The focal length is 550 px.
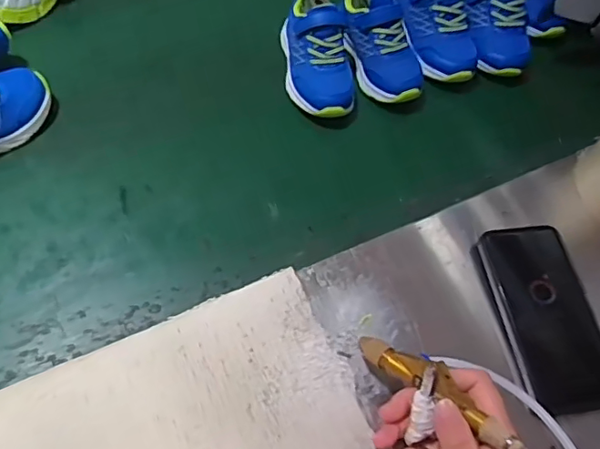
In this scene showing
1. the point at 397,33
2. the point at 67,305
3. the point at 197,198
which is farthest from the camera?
the point at 397,33

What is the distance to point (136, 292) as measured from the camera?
0.477 metres

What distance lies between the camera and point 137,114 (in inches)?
22.19

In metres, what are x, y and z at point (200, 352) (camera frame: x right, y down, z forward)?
(-0.079, 0.100, 0.424)

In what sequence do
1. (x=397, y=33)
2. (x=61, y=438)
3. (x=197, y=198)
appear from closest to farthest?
(x=61, y=438) → (x=197, y=198) → (x=397, y=33)

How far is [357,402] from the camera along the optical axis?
419mm

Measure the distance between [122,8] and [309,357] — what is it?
46.4 cm

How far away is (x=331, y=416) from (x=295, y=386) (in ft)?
0.113

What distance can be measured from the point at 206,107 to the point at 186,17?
0.130 metres

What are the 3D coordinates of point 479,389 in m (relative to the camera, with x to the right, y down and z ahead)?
(0.121, 0.112, 0.380)

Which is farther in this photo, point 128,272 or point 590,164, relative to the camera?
point 590,164

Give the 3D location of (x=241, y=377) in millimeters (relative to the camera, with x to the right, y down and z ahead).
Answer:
(-45, 117, 415)

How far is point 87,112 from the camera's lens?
22.20 inches

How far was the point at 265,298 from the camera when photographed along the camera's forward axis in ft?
1.473

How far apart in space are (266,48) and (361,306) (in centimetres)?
31.6

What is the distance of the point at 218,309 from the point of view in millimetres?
444

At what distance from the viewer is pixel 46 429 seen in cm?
38.2

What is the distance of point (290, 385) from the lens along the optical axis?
16.42 inches

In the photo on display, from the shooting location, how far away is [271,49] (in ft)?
2.027

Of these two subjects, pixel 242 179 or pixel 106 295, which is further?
pixel 242 179

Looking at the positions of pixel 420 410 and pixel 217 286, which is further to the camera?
pixel 217 286

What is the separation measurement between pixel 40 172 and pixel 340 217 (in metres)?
0.296

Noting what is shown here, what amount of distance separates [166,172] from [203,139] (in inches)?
2.06
